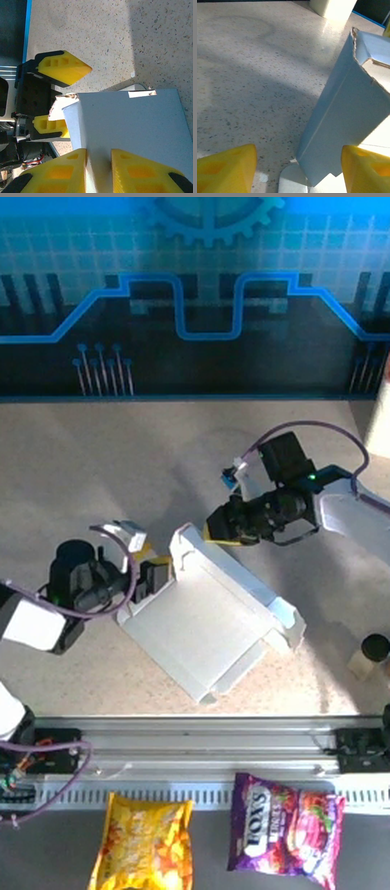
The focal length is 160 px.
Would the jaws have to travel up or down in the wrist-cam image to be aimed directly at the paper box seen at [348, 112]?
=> up
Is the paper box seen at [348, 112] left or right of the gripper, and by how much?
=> 0.028 m to the right
